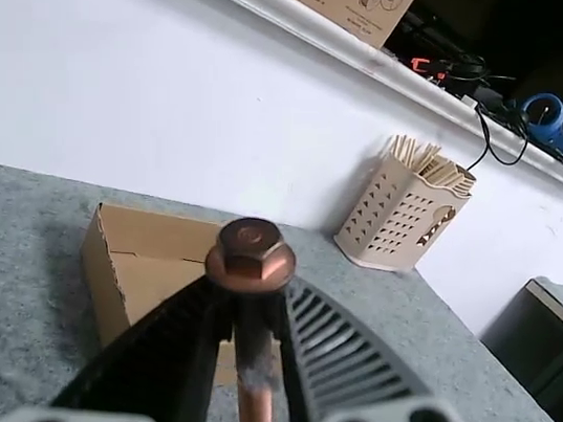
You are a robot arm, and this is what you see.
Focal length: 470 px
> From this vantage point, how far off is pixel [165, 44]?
45.3 centimeters
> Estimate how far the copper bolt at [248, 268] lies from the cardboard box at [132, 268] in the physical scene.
33.7 centimeters
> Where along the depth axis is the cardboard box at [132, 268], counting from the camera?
42.1 centimeters
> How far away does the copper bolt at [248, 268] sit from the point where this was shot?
11.1 centimeters
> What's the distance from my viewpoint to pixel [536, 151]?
75.5 centimeters
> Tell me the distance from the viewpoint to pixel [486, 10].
96.9 centimeters
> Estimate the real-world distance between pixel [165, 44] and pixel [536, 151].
59.8 centimeters
